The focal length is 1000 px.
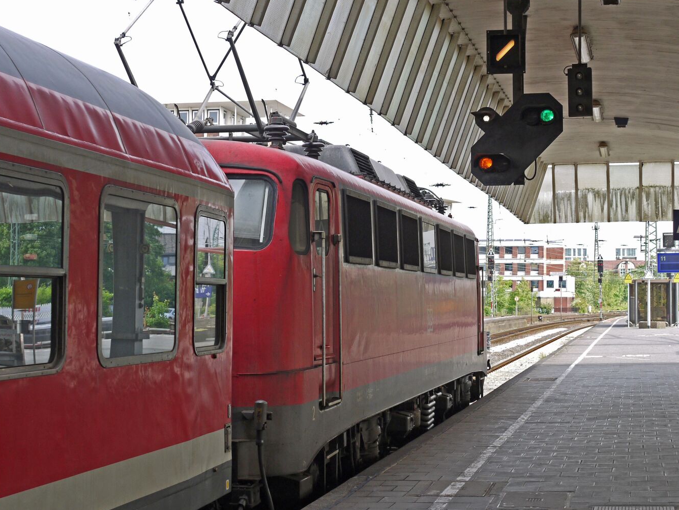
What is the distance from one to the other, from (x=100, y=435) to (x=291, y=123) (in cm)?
496

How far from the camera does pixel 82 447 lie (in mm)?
4930

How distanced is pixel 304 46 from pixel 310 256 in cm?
360

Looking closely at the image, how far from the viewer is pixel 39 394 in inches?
180

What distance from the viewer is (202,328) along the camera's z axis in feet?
21.2

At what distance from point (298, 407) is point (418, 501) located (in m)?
1.25

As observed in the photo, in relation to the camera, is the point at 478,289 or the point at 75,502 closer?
the point at 75,502

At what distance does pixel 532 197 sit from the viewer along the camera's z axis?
32.8m

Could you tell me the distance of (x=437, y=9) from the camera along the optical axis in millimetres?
13705

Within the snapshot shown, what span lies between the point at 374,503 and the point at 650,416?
24.0 feet

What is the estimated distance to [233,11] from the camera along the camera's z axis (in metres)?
9.50

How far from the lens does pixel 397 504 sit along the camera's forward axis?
317 inches

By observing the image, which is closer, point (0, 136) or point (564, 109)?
point (0, 136)

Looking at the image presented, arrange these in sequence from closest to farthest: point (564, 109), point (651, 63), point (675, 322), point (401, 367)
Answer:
point (401, 367), point (651, 63), point (564, 109), point (675, 322)

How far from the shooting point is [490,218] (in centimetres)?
5804

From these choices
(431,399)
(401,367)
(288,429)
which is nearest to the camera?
(288,429)

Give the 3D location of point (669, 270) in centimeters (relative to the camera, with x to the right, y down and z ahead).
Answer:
(1411, 64, 4278)

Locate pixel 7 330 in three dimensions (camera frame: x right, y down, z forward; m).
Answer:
(-1.45, 0.33, 4.37)

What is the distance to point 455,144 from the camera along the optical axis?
69.7 feet

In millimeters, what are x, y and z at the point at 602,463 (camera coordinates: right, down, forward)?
(2636, 2083, 10025)

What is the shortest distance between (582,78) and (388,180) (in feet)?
9.97

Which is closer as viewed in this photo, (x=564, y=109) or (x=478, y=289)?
(x=478, y=289)

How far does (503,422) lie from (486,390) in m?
8.22
